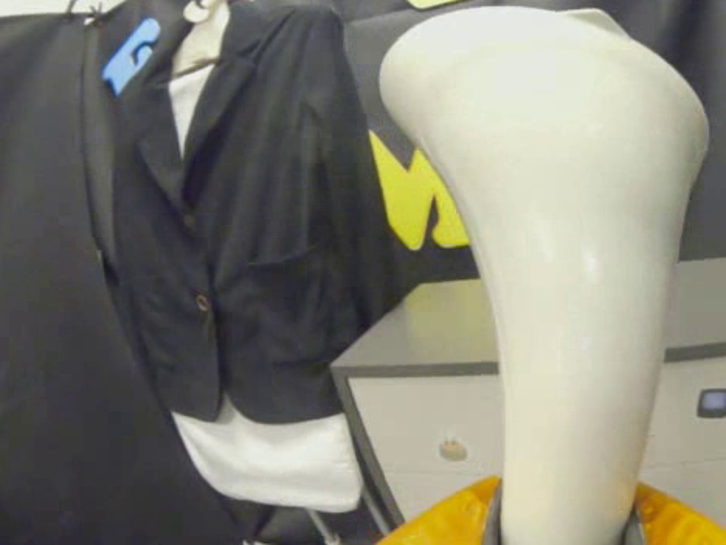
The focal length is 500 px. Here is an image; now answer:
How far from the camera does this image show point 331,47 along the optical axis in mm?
616

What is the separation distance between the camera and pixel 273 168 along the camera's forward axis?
62.6cm

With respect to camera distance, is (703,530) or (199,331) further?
(199,331)

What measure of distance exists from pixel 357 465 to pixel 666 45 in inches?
40.50

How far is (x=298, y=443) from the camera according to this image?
663 mm

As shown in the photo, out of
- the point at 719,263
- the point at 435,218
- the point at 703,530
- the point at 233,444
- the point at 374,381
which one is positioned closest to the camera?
the point at 703,530

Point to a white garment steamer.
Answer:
[557,306]

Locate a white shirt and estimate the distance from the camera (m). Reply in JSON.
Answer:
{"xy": [275, 465], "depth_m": 0.686}

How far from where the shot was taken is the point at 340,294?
647 mm

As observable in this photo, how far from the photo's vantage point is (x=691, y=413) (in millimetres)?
385

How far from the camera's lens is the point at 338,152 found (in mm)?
624

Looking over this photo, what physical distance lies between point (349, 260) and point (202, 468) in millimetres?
501

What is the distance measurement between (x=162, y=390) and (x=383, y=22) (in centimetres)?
92.6

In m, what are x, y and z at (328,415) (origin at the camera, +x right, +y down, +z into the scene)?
(-0.058, 0.211, 0.644)

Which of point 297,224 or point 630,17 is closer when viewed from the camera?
point 297,224

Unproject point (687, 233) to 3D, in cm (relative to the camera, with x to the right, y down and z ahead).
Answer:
(67.4, -10.1, 89.0)

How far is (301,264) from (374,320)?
0.449ft

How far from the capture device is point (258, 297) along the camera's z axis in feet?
2.140

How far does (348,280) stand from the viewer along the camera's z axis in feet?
2.143
